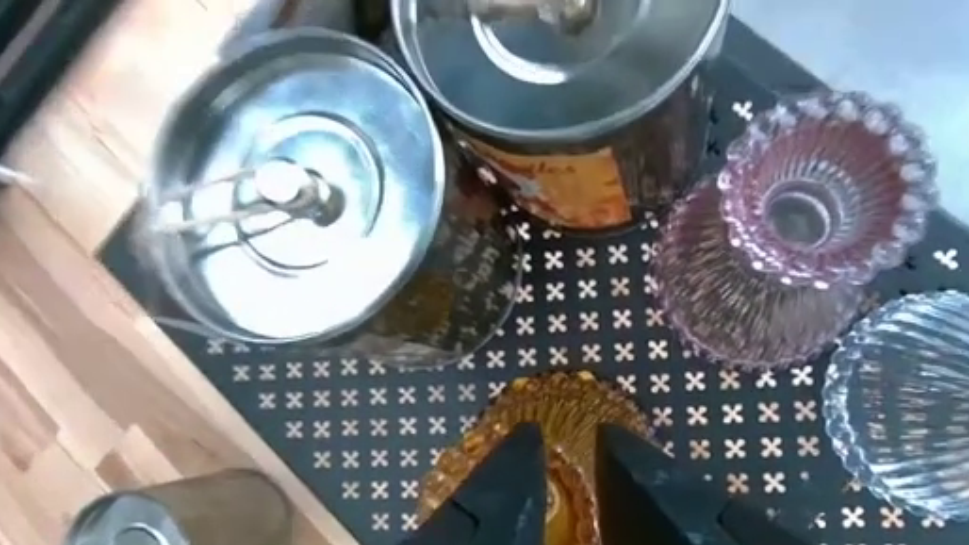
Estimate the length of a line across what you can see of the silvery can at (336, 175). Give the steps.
Actual size ≈ 6.5 cm
Endpoints: (311, 350), (357, 39)
Apparent size = sqrt((357 - 311)^2 + (350 - 39)^2) = 314 px
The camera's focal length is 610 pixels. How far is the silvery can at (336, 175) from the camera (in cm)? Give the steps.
Distance from the camera = focal length * actual size / apparent size = 610 * 6.5 / 314 = 12.6 cm
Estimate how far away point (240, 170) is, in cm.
13.1
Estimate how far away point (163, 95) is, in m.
0.411
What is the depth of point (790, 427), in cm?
19.2
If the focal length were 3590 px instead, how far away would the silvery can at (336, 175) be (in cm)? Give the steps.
Distance from the camera = focal length * actual size / apparent size = 3590 * 6.5 / 314 = 74.3 cm
